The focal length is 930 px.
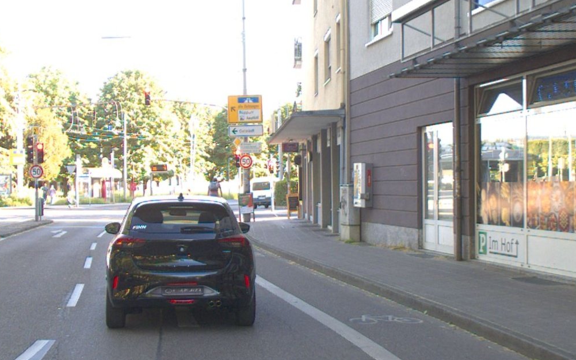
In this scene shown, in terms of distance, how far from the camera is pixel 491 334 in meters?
9.91

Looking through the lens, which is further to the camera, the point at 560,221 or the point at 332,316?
the point at 560,221

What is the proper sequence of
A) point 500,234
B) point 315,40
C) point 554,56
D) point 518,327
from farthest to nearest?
point 315,40 → point 500,234 → point 554,56 → point 518,327

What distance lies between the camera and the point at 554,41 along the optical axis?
41.1 feet

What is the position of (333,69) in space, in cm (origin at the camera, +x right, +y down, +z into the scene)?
(137, -314, 2786)

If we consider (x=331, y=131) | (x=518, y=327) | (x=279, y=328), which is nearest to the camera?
(x=518, y=327)

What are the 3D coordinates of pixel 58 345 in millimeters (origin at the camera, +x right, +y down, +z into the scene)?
(-2283, 1569, 9222)

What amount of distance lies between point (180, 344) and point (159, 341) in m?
0.26

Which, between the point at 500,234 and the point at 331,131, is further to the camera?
the point at 331,131

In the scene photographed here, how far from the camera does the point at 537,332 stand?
9276mm

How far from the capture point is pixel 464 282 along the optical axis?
13.6 meters

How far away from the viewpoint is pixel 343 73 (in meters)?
24.7

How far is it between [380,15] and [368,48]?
104cm

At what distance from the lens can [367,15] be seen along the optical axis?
22.8 m

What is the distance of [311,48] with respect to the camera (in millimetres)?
35739

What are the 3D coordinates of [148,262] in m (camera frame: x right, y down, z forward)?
(-1.46, 0.83, 9.75)

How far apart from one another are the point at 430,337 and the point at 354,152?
14.4m

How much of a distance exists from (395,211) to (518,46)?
839 cm

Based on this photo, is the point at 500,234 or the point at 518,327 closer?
the point at 518,327

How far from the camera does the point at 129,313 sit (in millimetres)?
10121

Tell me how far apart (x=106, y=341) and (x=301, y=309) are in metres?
3.46

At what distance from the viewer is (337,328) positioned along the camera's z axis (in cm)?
1047

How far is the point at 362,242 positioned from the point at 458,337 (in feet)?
41.0
